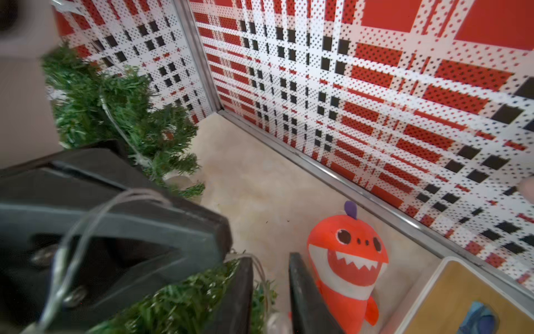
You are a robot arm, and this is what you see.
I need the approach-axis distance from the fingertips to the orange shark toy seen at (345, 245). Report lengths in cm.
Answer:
14.6
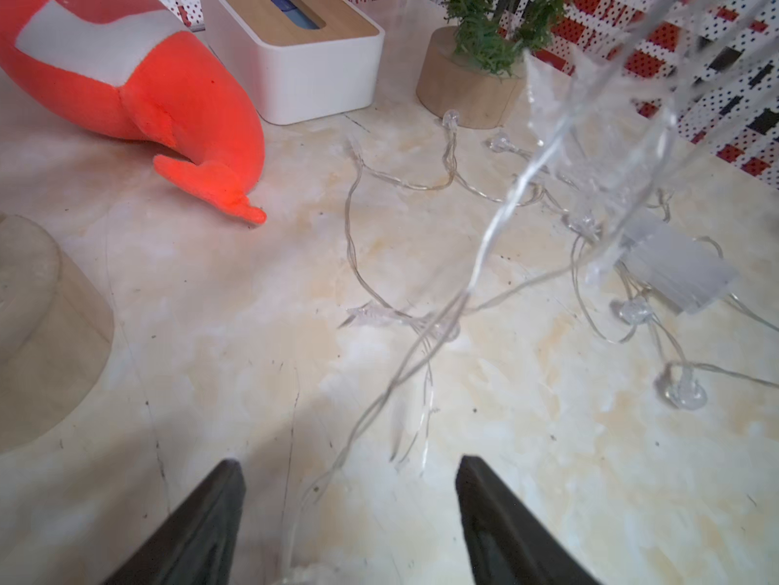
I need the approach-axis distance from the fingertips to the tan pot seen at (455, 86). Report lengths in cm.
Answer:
31.2
